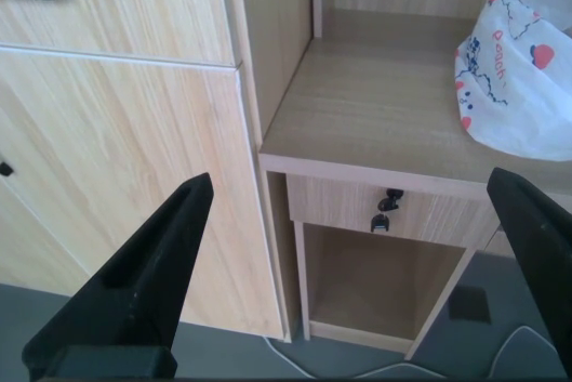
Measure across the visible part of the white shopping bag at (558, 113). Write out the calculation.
Real size ≈ 14.9 cm
Endpoints: (558, 29), (558, 160)
Apparent size = 160 − 29 = 131 px
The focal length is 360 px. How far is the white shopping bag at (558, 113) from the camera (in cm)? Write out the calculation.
Depth = focal length × real size ÷ apparent size = 360 × 14.9 ÷ 131 = 40.9 cm
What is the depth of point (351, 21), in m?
0.703
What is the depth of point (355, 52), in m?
0.622
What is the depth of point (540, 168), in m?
0.437
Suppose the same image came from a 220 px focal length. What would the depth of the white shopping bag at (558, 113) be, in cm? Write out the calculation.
Depth = focal length × real size ÷ apparent size = 220 × 14.9 ÷ 131 = 25.0 cm
